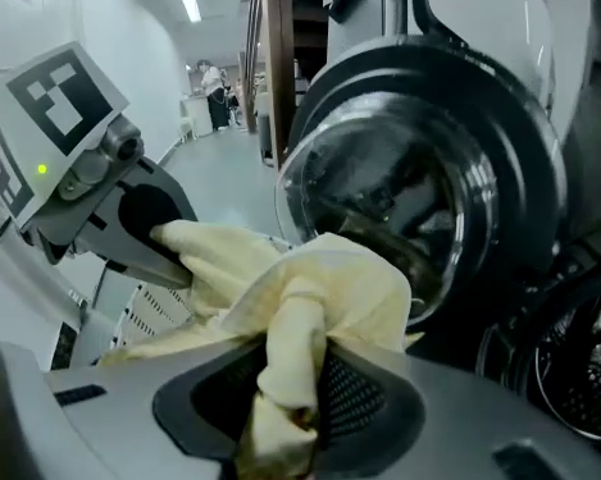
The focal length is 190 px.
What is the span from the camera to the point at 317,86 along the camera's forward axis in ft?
0.83

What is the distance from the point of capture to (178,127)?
272.2 centimetres

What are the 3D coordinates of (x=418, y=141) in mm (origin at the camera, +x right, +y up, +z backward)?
(119, 99, -166)

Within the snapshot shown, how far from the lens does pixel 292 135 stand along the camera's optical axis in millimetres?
339

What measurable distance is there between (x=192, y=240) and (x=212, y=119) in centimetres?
420.5

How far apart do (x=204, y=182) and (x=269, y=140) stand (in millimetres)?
744

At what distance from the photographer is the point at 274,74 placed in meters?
0.97

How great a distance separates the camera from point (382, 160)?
198 mm

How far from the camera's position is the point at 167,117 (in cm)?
232.8

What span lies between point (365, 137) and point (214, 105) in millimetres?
4111

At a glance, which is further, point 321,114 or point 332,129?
point 321,114

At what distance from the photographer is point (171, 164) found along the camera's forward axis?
2.17 metres

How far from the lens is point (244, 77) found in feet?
7.17

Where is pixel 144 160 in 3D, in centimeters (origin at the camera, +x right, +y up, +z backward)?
(-12.7, 6.6, -12.4)

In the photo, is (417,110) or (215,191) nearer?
(417,110)

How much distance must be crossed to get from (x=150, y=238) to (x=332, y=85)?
29.6cm

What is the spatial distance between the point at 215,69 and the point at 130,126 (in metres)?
4.21

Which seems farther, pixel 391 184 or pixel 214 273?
pixel 391 184

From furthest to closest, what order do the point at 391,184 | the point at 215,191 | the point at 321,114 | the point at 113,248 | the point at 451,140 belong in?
the point at 215,191 → the point at 321,114 → the point at 391,184 → the point at 451,140 → the point at 113,248

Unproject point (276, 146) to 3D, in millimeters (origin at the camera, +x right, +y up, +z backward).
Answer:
(-172, 680, -1311)

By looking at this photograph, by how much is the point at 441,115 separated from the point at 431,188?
78 mm

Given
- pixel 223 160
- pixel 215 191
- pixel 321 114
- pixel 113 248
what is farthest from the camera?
pixel 223 160

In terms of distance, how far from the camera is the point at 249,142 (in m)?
2.48
